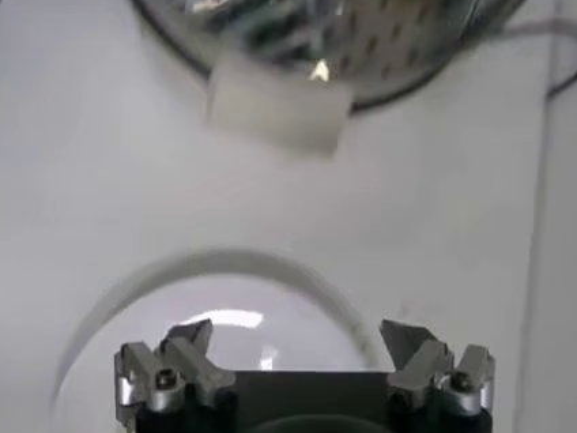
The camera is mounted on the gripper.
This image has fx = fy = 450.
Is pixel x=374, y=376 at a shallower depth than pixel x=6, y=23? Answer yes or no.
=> yes
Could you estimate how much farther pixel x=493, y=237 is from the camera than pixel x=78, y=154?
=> ~6.9 cm
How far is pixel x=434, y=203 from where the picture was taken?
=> ~47.6 cm
